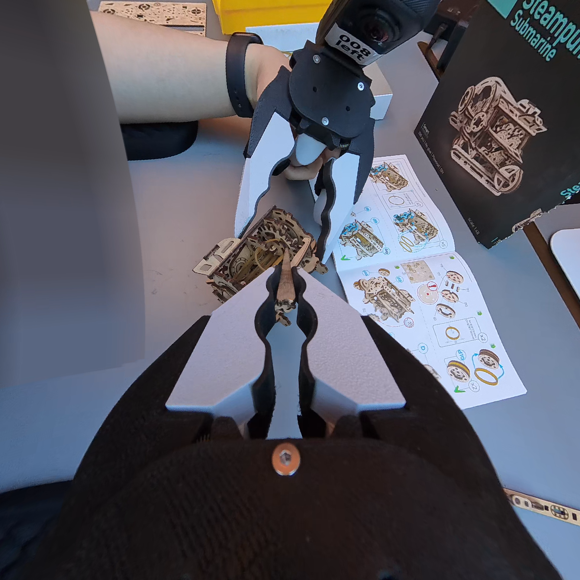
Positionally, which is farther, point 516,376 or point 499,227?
point 499,227

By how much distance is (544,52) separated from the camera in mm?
191

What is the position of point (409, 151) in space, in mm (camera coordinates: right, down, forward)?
(164, -190, 334)

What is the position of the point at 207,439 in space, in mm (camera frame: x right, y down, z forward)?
(-21, 37, 60)

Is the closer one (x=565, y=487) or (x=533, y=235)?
(x=565, y=487)

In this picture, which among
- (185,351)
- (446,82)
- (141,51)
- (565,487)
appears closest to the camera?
(185,351)

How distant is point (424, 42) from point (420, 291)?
1.618 ft

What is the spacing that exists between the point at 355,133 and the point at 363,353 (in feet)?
0.64

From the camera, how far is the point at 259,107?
183mm

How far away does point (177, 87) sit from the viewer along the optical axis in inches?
10.16

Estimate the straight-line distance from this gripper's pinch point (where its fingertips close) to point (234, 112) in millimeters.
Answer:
240

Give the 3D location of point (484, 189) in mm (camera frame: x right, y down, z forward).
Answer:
(209, -108, 261)

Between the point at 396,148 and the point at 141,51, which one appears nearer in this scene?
the point at 141,51

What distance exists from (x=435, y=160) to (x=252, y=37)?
0.835ft

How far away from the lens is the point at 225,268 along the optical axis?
0.19 m

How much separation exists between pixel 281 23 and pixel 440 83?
0.875 ft

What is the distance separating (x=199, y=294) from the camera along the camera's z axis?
0.806ft

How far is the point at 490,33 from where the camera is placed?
22.5 cm

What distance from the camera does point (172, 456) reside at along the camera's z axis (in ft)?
0.17

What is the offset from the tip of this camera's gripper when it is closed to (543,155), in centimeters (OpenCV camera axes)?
(21.6, -10.1, 5.3)

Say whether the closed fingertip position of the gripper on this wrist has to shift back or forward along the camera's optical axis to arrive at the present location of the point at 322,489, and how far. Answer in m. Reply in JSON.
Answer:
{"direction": "back", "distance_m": 0.107}

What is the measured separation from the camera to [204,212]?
11.11 inches

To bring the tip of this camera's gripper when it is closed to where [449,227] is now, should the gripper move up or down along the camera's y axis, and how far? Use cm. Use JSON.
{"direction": "up", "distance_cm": 6.1}

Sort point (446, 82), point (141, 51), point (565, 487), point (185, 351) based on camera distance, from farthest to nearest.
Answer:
1. point (446, 82)
2. point (141, 51)
3. point (565, 487)
4. point (185, 351)

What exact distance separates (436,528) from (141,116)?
395 millimetres

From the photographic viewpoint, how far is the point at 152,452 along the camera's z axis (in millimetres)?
55

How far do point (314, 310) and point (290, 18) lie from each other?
0.50 metres
